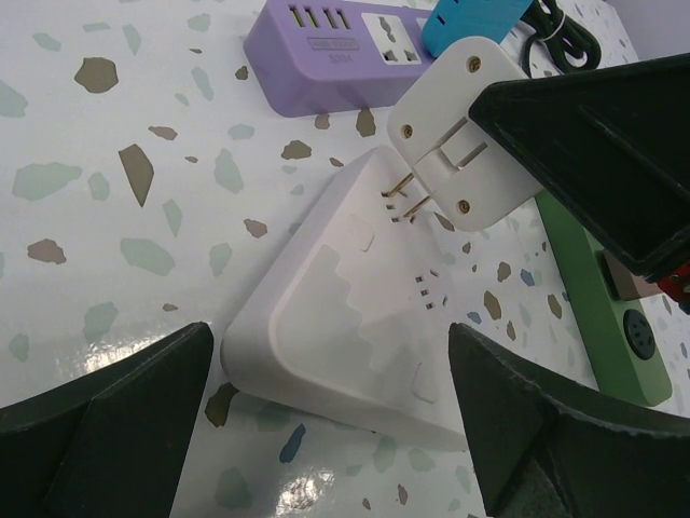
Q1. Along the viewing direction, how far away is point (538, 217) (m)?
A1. Approx. 0.330 meters.

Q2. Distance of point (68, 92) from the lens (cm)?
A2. Approx. 16.3 centimeters.

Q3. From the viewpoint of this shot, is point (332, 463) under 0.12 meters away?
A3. Nope.

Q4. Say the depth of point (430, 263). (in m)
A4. Approx. 0.199 meters.

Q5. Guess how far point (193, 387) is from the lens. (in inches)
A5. Approx. 5.1 inches.

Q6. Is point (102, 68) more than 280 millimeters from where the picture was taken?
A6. Nope.

